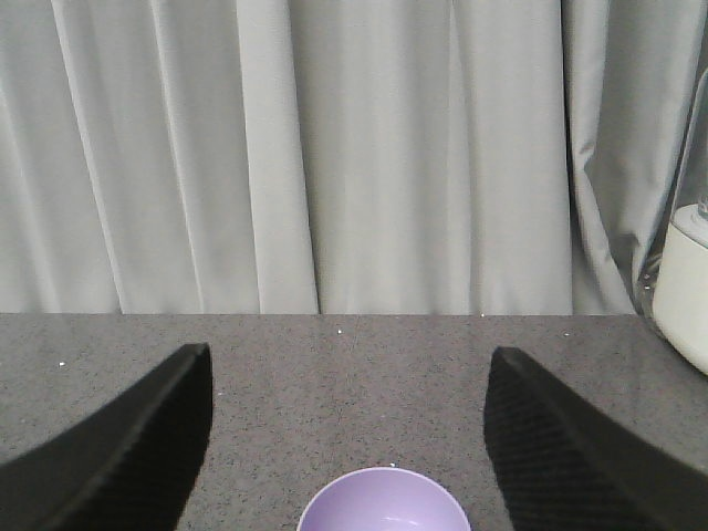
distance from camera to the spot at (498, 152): 74 centimeters
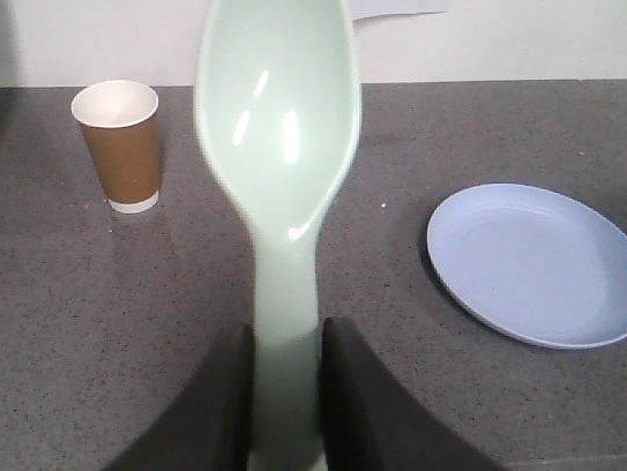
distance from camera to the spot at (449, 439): 8 centimeters
